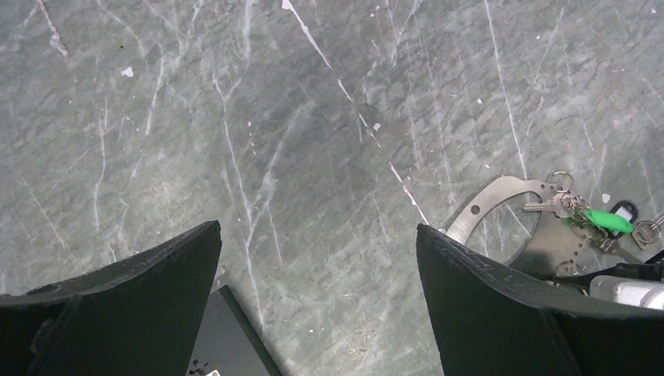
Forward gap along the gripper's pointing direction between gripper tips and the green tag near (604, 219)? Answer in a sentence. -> Measured along the approach axis, the fingertips are short of the green tag near (604, 219) by 10.6cm.
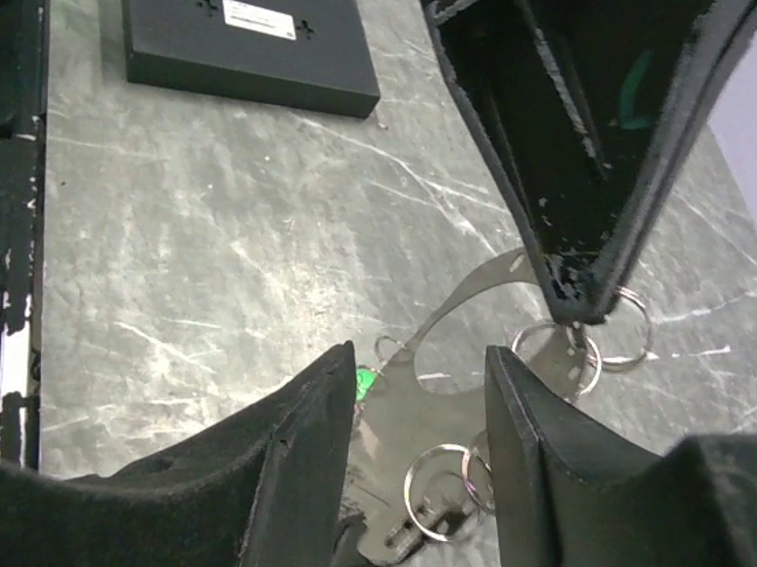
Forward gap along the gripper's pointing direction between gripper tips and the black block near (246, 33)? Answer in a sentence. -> Measured along the approach axis, the fingertips are short of the black block near (246, 33) by 28.3cm.
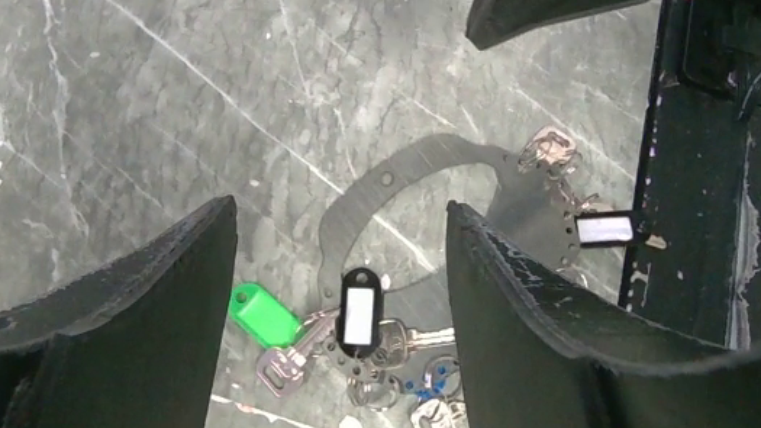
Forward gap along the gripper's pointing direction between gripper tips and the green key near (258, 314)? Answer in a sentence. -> Measured along the approach axis, the fingertips are short of the green key near (258, 314) by 5.7cm.
